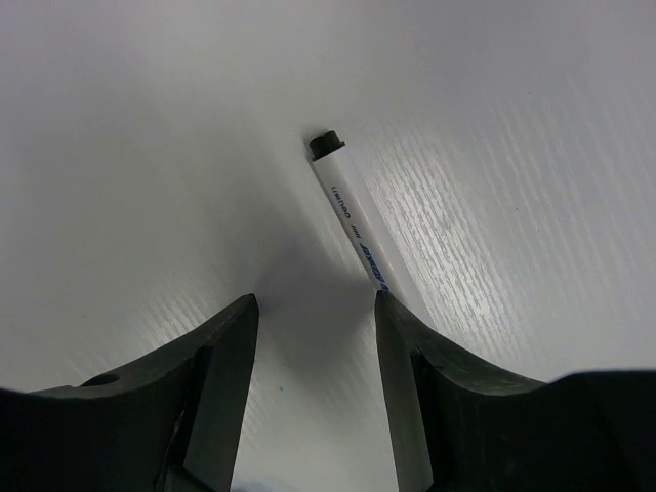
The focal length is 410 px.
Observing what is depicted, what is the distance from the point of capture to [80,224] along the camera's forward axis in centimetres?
13.9

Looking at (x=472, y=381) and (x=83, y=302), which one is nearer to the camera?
(x=472, y=381)

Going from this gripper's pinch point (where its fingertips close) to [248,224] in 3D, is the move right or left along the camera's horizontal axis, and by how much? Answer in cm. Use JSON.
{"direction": "left", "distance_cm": 2.4}

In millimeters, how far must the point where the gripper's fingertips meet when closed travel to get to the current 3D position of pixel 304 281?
9

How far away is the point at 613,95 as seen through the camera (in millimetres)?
152

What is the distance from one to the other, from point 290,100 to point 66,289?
10.4 cm

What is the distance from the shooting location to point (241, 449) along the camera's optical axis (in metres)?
0.162

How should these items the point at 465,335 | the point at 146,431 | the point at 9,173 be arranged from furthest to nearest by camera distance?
the point at 465,335, the point at 9,173, the point at 146,431

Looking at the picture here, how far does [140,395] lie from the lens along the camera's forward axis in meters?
0.060

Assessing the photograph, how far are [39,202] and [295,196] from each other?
0.087 metres

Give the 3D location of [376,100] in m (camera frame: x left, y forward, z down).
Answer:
(-0.017, 0.143, -0.052)

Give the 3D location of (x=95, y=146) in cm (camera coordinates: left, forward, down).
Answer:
(7.9, 13.5, -3.5)

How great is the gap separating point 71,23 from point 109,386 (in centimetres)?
12.1

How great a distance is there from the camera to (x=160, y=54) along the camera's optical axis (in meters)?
0.132

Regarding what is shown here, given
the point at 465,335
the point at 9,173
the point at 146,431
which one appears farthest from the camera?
the point at 465,335

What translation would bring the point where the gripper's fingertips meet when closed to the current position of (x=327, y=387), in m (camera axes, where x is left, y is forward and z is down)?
(-0.004, 0.012, 0.036)

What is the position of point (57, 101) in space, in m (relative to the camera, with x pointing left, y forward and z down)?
(0.089, 0.131, -0.048)

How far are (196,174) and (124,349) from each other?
2.76 inches

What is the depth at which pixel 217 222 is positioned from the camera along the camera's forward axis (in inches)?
5.68

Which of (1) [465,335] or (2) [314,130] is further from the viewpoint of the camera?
(1) [465,335]

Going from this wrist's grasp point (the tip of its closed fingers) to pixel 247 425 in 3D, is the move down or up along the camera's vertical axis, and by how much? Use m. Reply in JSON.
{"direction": "down", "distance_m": 0.051}

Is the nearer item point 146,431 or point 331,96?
point 146,431

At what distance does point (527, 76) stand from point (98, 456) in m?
0.166

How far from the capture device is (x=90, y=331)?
146mm

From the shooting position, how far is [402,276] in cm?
15.6

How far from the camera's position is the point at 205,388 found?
0.282 ft

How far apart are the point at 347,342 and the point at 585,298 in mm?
101
